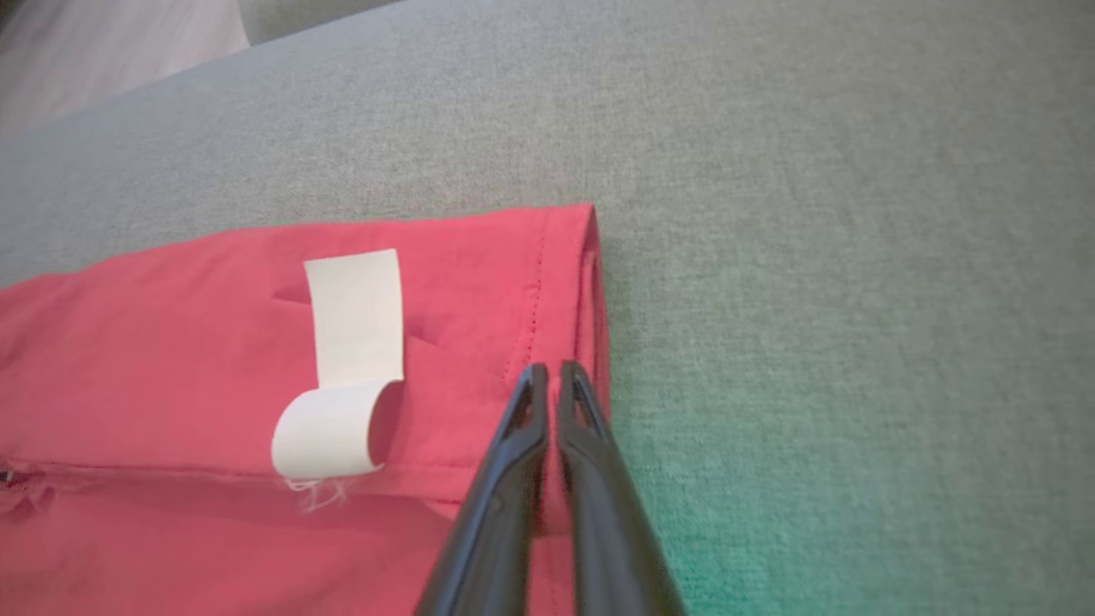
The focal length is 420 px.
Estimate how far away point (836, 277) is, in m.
0.124
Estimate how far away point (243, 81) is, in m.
0.228
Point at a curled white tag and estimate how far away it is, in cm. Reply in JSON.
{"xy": [351, 341], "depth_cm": 11.7}
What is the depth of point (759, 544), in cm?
10.8
